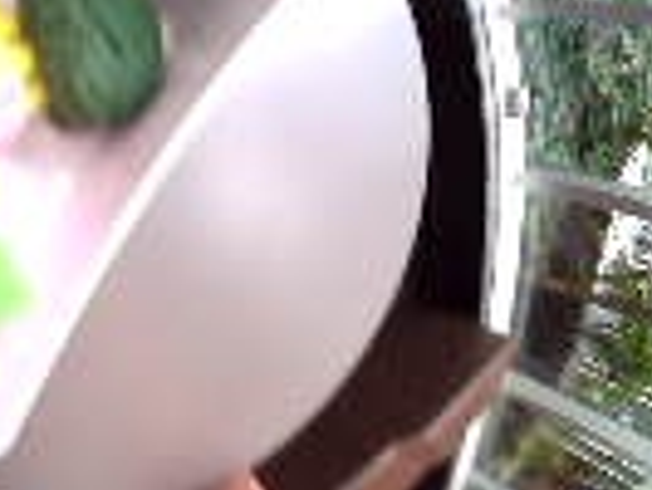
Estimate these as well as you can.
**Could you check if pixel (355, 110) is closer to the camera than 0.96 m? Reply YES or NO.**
YES.

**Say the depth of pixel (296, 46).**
0.41 m.

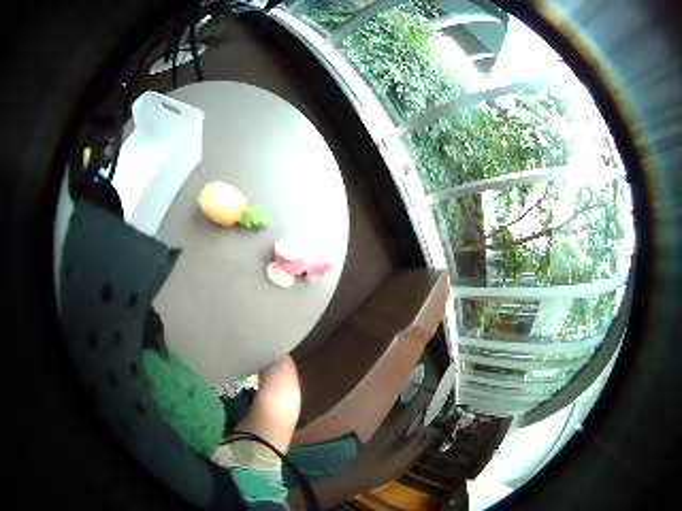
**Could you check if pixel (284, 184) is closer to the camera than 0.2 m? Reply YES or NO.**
NO.

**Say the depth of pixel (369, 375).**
0.57 m.

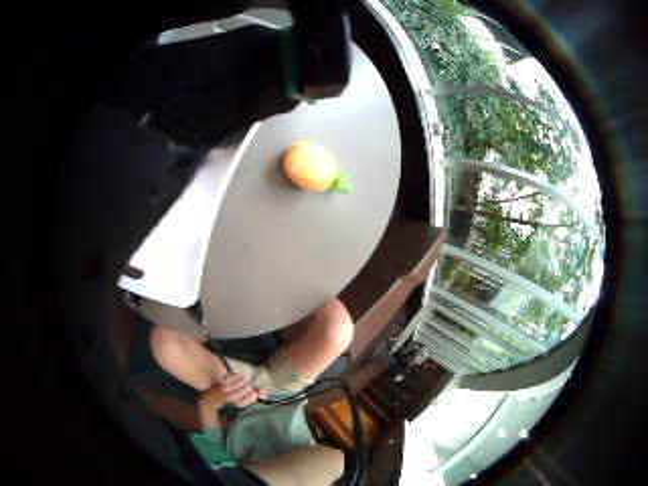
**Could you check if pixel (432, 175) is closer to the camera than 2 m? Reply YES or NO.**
YES.

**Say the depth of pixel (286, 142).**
0.27 m.

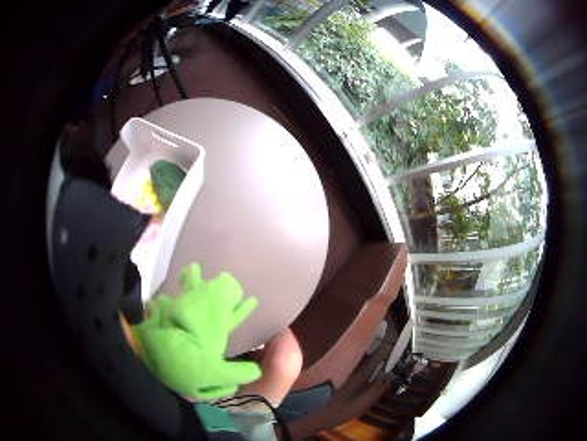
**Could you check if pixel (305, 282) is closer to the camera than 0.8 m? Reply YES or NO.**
YES.

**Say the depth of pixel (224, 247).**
0.36 m.

